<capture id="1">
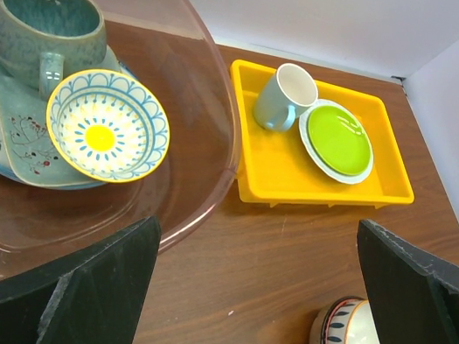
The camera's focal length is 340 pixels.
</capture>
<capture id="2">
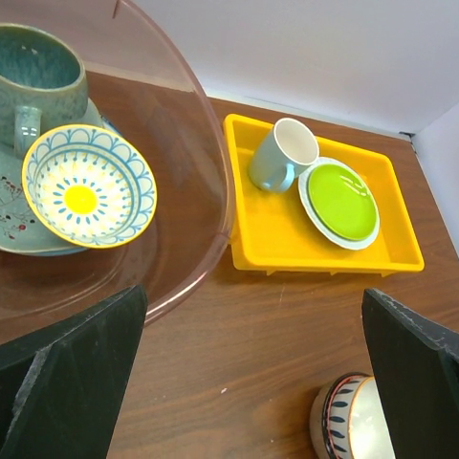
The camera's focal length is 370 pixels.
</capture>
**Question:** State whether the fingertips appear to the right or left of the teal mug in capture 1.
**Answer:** right

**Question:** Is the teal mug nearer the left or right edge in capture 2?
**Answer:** left

